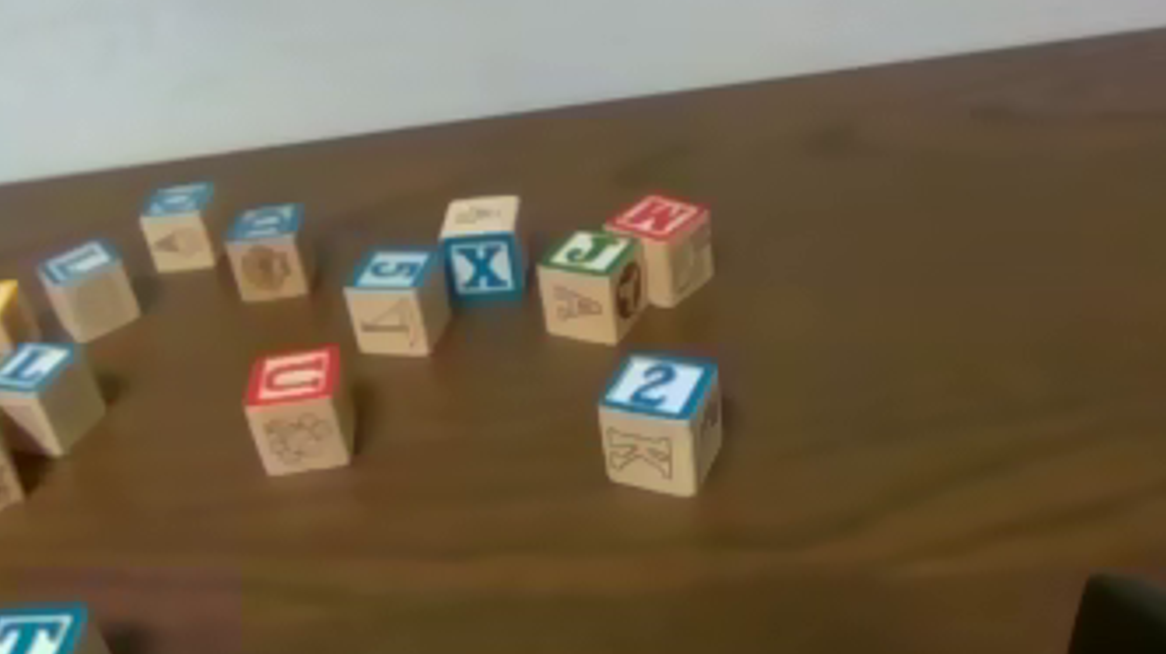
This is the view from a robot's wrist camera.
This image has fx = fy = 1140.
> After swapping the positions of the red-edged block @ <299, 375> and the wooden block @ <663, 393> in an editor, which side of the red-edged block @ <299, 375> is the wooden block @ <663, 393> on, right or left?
left
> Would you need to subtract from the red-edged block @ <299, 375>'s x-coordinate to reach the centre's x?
no
